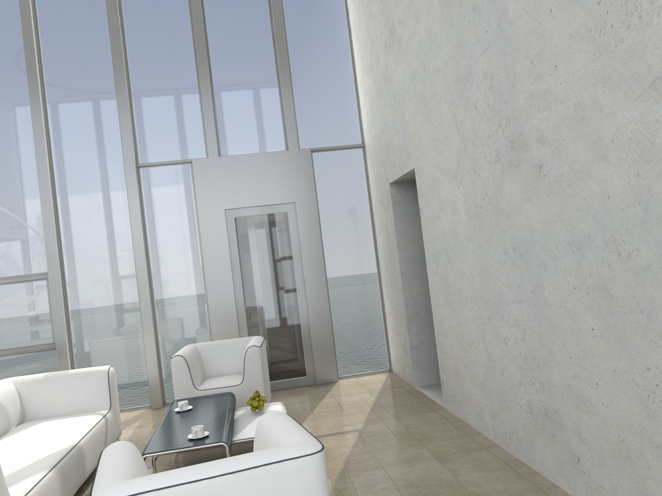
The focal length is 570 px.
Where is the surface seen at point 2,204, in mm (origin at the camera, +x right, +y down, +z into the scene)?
(-3579, -475, 6242)

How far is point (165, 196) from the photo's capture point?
6.49 m

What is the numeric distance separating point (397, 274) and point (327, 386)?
4.94 ft

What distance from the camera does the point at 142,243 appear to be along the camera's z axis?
6.32 meters

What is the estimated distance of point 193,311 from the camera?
648 centimetres

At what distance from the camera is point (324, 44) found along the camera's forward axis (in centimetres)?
683

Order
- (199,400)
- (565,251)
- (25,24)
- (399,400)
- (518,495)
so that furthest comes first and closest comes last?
(25,24), (399,400), (199,400), (518,495), (565,251)

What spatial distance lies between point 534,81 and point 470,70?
798mm

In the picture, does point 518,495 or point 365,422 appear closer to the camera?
point 518,495

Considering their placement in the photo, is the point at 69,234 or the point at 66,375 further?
the point at 69,234

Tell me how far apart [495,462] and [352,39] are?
506cm

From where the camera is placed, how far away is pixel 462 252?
163 inches

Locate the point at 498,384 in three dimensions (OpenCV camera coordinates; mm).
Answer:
(1102, 899, 3767)

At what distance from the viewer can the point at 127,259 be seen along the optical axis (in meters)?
6.40

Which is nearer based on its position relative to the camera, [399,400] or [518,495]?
[518,495]

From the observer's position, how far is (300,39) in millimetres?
6790

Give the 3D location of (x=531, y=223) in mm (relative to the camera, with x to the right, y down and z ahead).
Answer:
(1082, -135, 3101)

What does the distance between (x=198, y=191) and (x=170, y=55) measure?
1.62 m

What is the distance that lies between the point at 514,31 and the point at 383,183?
3.15 meters

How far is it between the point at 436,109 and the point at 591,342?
227cm

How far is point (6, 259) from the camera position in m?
6.22

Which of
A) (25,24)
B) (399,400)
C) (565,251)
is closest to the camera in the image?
(565,251)

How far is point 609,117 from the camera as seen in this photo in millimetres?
2357
